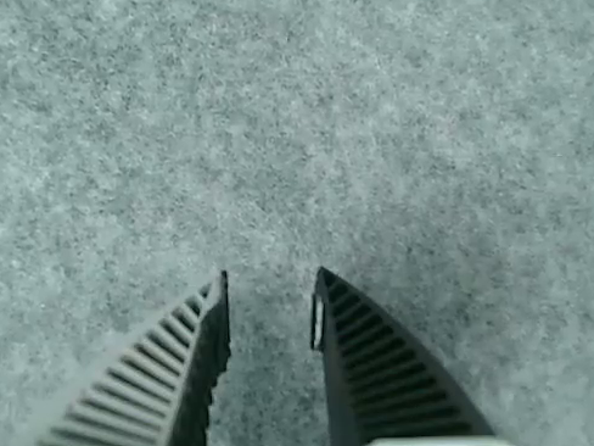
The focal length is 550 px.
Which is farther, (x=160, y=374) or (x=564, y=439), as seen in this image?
(x=564, y=439)

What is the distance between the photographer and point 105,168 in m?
0.155

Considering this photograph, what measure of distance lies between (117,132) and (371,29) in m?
0.081

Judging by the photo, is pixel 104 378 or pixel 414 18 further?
pixel 414 18

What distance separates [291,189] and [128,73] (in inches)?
2.26

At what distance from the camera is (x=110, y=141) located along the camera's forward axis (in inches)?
6.13

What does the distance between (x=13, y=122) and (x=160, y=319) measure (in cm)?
8.5

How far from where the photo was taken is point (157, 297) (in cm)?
15.6

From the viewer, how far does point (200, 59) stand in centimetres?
16.0

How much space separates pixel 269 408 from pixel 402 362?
0.196 ft

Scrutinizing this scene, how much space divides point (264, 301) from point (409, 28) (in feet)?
0.306

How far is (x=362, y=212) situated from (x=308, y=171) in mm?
20

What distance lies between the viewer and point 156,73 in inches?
6.22

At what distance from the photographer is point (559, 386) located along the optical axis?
17.6cm

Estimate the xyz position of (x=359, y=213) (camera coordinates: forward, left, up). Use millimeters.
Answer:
(165, -19, 3)

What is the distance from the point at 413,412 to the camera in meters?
0.101

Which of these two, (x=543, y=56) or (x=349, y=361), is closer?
(x=349, y=361)

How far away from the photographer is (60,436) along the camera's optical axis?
77 mm

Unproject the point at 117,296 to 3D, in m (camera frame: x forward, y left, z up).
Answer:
(0.155, 0.051, -0.021)

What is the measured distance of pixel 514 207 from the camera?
174 mm

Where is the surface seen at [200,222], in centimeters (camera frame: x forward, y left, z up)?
(15.8, 2.8, 0.0)
